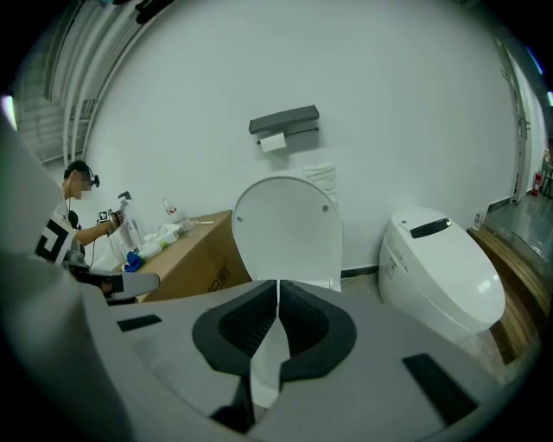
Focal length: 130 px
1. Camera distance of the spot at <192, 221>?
approx. 71.6 cm
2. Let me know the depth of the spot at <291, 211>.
approx. 38.5 cm
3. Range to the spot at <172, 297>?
approx. 32.2 cm
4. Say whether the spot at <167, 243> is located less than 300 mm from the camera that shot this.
nope
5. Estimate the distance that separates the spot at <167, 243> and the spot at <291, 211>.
approx. 65.4 cm
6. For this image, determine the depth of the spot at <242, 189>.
approx. 70.8 cm
